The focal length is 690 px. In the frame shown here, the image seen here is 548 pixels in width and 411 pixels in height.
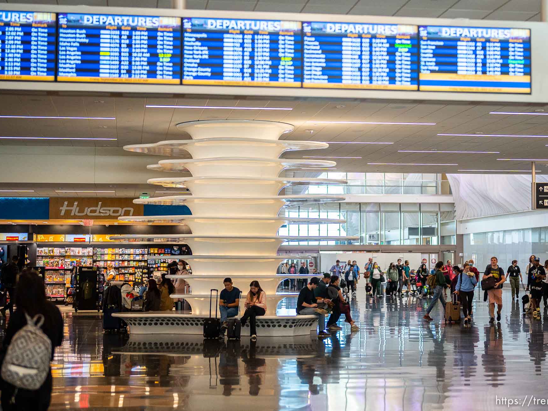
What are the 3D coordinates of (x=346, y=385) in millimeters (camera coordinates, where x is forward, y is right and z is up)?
(8151, 858, -2138)

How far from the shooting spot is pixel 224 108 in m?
12.5

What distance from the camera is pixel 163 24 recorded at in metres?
5.60

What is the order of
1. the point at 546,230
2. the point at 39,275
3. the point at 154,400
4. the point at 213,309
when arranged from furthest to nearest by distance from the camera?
the point at 546,230 > the point at 213,309 > the point at 154,400 > the point at 39,275

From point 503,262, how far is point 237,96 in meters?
36.5

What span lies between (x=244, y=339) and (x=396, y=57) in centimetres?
843

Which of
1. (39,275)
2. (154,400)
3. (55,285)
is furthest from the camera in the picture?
(55,285)

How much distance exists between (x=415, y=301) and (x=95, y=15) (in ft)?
75.3

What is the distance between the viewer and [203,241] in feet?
44.4

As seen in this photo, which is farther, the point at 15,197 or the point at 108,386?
the point at 15,197

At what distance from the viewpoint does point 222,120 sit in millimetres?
13299

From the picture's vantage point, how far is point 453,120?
1387 centimetres

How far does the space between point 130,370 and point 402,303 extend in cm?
1745

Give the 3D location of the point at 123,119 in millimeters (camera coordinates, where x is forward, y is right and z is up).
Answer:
(13847, -3018, 1719)

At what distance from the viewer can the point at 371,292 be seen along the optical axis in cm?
3427

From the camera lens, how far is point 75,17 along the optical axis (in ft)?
18.2

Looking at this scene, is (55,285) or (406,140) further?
(55,285)

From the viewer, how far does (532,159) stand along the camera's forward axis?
1994 centimetres

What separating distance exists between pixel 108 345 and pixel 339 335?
4.50m

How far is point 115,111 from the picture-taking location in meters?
12.9

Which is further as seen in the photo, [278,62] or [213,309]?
[213,309]

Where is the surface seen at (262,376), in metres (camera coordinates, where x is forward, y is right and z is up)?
(8.76, -0.15, -2.18)

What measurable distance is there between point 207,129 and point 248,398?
7275 millimetres
